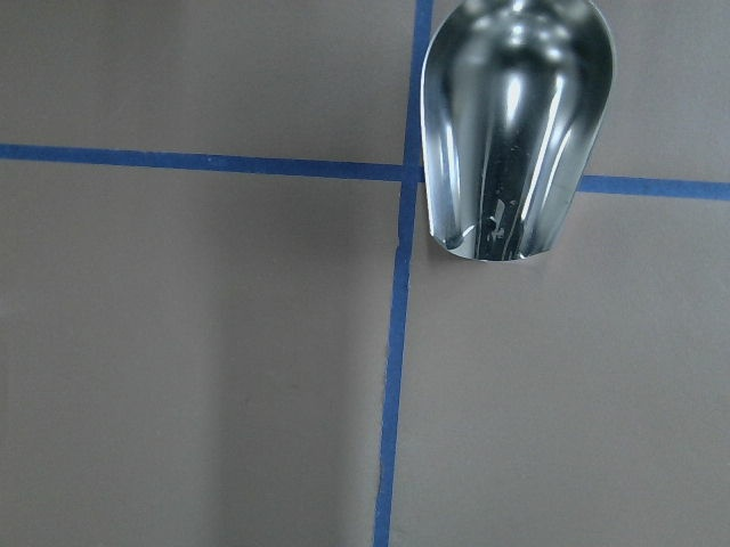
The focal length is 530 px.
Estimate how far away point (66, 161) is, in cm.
34.5
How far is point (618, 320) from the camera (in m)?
0.32
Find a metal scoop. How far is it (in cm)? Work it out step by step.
Position in the image: (518, 71)
Edges: (422, 130), (597, 130)
Span in pixels = 597 - 422 = 175 px
True span ≈ 9.4 cm
Distance = focal length · true span / span in pixels = 530 · 9.4 / 175 = 28.5 cm
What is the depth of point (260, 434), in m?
0.34
